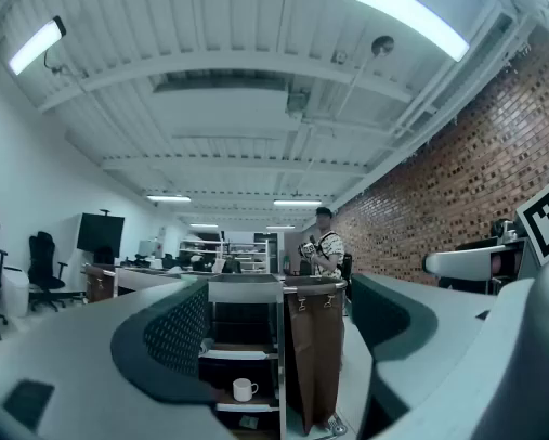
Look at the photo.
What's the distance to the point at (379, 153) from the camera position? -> 8.8 ft
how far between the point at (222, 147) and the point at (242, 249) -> 12.2 ft
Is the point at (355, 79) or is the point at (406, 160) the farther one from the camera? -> the point at (406, 160)
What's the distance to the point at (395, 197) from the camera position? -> 7.7 ft
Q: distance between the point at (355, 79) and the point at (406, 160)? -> 5.5 ft
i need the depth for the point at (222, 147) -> 8.4 ft
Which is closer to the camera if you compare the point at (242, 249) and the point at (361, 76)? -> the point at (361, 76)
